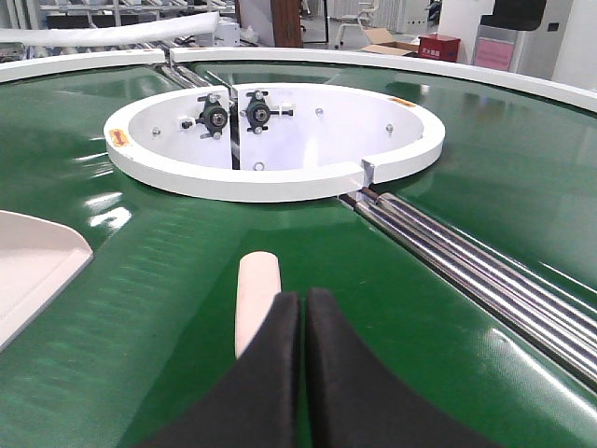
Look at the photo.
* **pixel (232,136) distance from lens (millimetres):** 1148
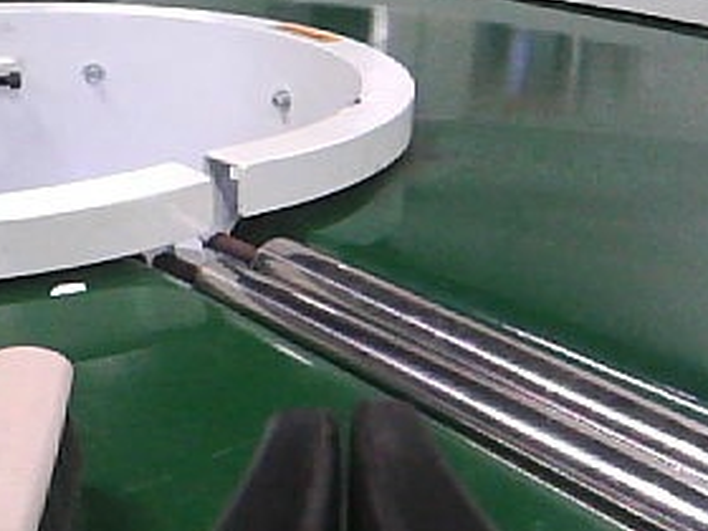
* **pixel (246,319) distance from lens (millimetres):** 610
